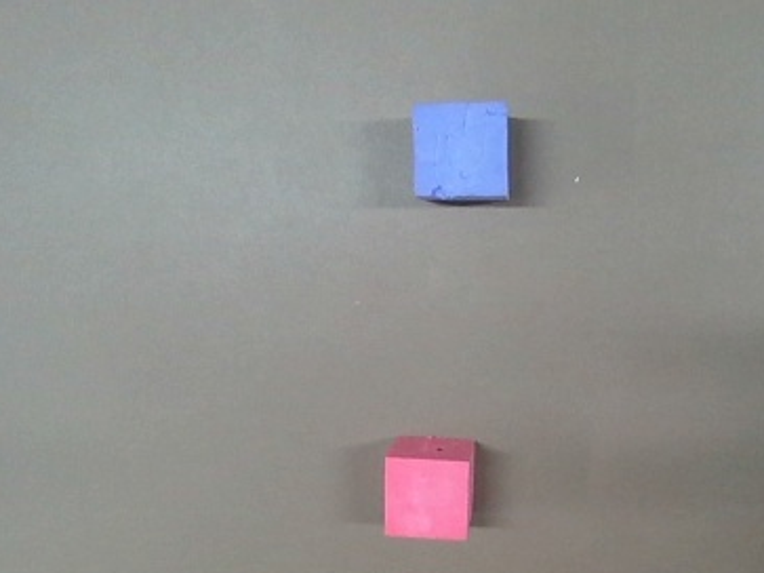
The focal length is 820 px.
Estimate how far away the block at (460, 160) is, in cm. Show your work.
True size ≈ 6.2 cm
Opposite edges: (460, 102), (460, 201)
Apparent size = 201 - 102 = 99 px
Distance = focal length × true size / apparent size = 820 × 6.2 / 99 = 51.4 cm
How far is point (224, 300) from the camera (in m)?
0.614
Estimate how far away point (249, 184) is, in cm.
59.5
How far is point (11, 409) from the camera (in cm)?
64.2
